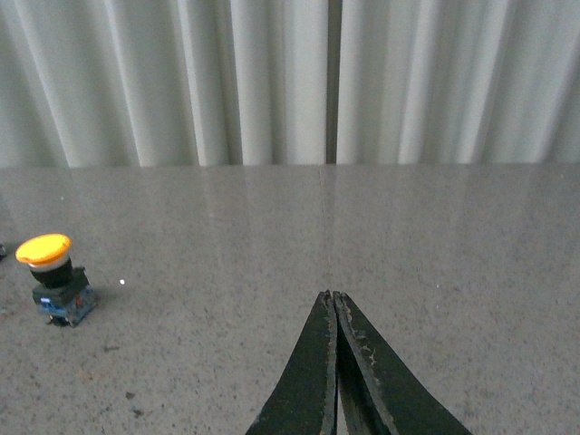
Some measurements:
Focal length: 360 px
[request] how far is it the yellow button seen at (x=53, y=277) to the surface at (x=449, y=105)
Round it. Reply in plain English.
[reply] As the crow flies, the yellow button seen at (x=53, y=277) to the surface at (x=449, y=105) is 65 cm.
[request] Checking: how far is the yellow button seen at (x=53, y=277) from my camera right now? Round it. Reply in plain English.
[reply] From the look of it, the yellow button seen at (x=53, y=277) is 29 cm from the camera.
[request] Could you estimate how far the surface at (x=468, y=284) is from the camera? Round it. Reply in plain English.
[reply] From where the picture was taken, the surface at (x=468, y=284) is about 36 cm away.
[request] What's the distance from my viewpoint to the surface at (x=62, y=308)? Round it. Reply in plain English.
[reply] Seen from the camera, the surface at (x=62, y=308) lies at a depth of 30 cm.
